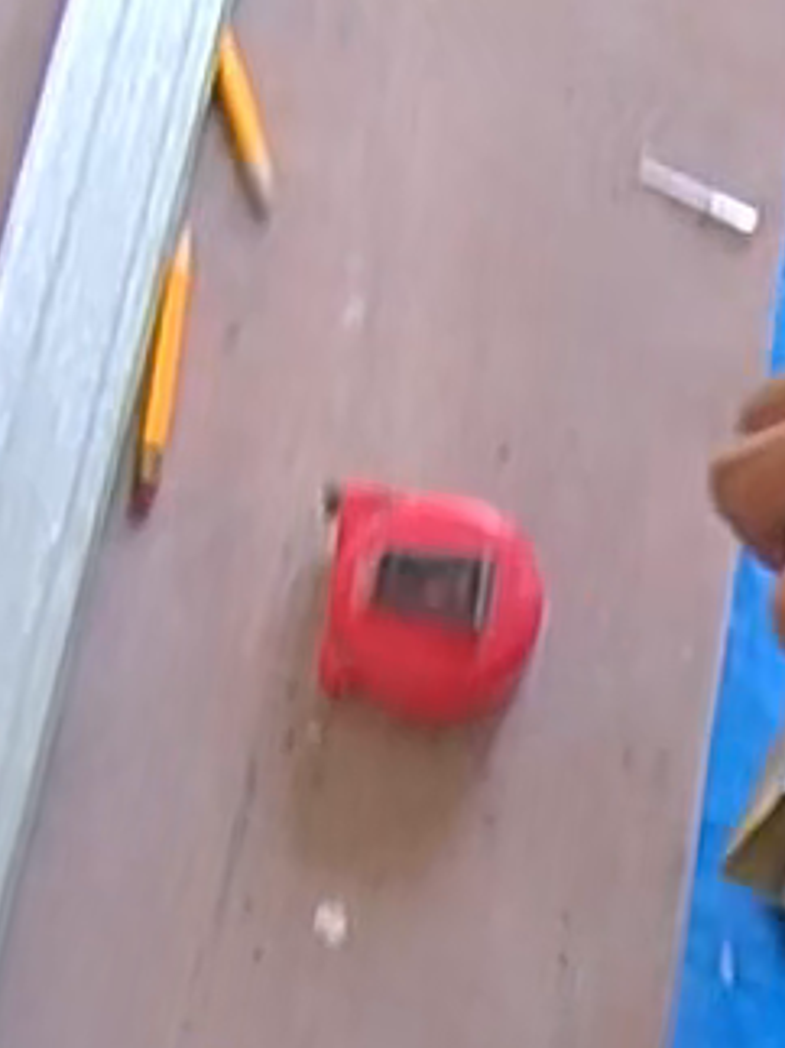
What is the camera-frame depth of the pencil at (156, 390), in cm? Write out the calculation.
Edge pixels: (186, 227), (138, 518)
Actual span across the view ≈ 9.2 cm
Span in pixels = √((186 − 138)² + (518 − 227)²) = 295 px
Focal length ≈ 2130 px
Depth = focal length × actual span / span in pixels = 2130 × 9.2 / 295 = 66.4 cm
